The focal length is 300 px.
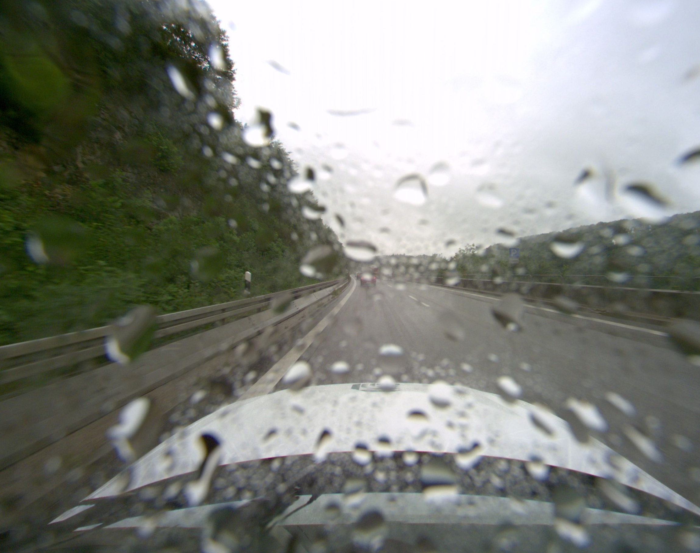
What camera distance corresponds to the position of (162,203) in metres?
13.4

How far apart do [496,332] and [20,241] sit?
30.6 ft

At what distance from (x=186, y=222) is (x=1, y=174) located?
7.68 m

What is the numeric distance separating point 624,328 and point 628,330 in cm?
53

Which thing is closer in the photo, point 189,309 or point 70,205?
point 189,309

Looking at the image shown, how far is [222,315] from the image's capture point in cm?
616

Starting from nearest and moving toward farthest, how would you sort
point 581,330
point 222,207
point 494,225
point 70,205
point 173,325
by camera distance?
point 173,325, point 581,330, point 70,205, point 494,225, point 222,207

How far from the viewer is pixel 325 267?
42.4 m

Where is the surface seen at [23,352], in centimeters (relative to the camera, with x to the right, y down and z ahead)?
(-430, 99, 431)

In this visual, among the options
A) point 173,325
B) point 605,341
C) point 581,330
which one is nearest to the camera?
point 173,325

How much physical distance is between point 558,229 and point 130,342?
18.9 m

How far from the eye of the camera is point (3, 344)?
4.11m

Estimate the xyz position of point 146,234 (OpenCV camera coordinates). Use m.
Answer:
(-6.31, -1.29, 9.78)

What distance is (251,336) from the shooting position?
24.5ft

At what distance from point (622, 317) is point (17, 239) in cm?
1385

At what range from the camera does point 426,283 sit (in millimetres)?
36932

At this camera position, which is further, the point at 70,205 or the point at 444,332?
the point at 70,205

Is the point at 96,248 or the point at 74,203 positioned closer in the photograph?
the point at 96,248

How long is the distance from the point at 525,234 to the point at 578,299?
6658mm

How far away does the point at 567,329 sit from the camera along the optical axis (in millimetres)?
7014

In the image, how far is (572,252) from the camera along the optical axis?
15.5 metres

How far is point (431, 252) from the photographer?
3003 cm

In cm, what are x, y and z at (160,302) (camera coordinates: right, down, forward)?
(-280, 38, 467)
